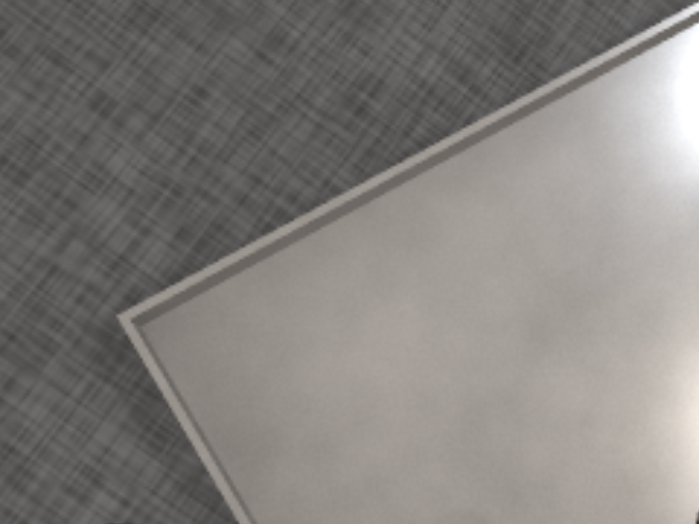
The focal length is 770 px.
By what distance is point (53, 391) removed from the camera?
0.631 feet

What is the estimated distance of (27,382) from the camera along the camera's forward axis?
0.193 meters

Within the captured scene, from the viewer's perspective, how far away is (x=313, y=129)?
0.211m

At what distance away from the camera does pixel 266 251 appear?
0.194m

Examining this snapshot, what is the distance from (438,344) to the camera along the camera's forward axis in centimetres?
19.5

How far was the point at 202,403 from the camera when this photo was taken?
19.0 centimetres

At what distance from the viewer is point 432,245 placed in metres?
0.201

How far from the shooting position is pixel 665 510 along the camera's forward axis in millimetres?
185

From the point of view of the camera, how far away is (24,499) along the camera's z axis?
0.186m
